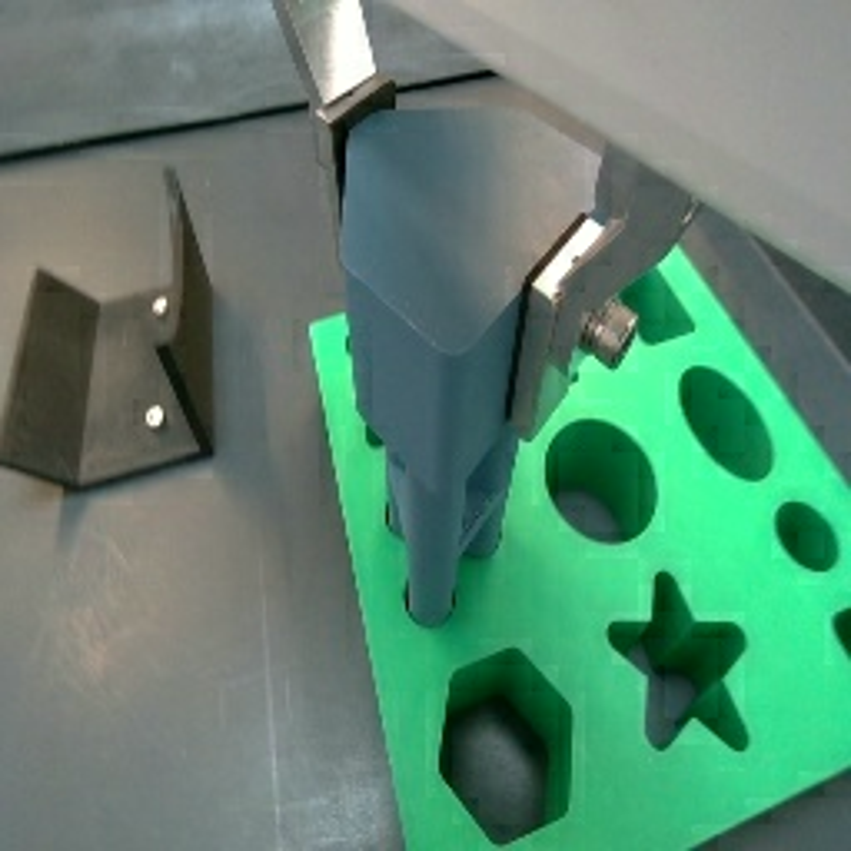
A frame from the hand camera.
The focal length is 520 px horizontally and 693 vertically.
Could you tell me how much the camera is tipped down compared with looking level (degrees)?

53

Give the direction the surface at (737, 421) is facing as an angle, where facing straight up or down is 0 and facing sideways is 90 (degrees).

89

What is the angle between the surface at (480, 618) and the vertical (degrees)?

89

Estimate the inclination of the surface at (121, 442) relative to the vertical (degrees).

89

